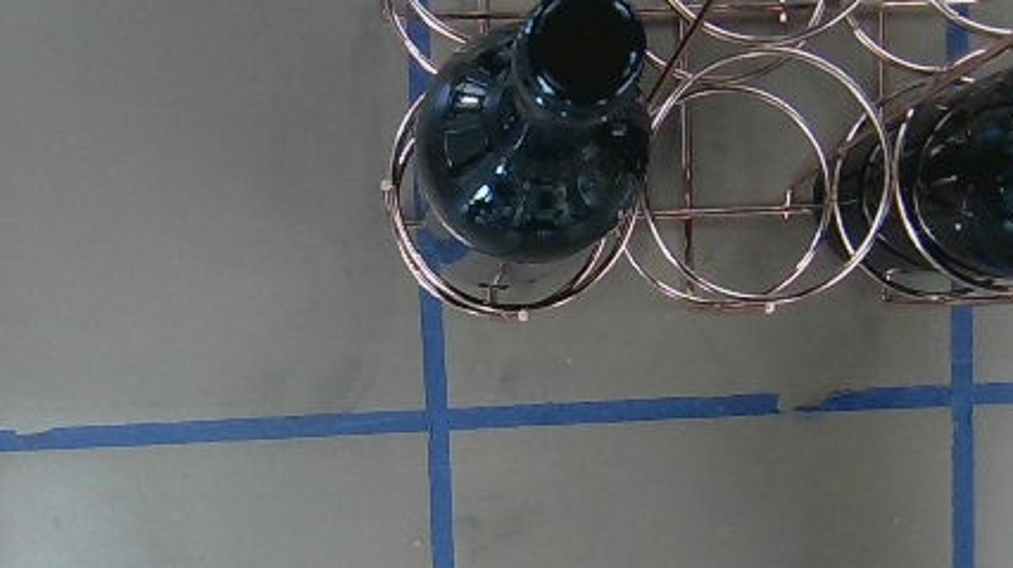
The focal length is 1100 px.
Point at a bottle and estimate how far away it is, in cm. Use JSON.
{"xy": [526, 186], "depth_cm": 31.3}
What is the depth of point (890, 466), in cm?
50.0
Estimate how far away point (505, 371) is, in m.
0.49
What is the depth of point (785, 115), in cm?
48.7
